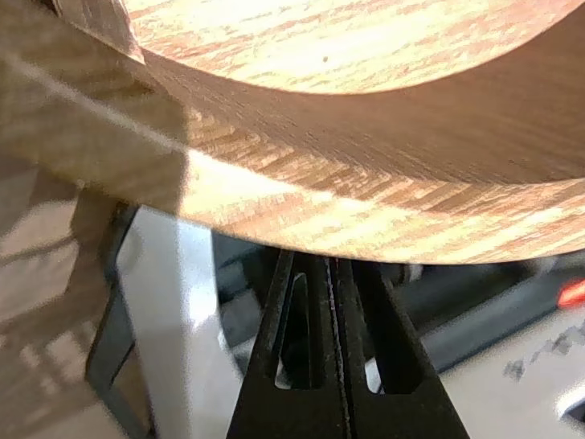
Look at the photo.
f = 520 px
Which is closer to the camera if you compare the surface at x=97, y=207 and the surface at x=464, y=321?
surface at x=464, y=321
camera to the surface at x=157, y=409 distance pls
Use m. Leave out the unit.
0.553
How far apart are the surface at x=220, y=361 and the surface at x=97, y=207 in real space, point to point? Use m. Leave out the unit.
0.297
Find the depth of the surface at x=220, y=361. Use m. Leave out the unit.
0.530
How far does the camera sit from the surface at x=545, y=378? Use m. Leave out the unit.
0.272
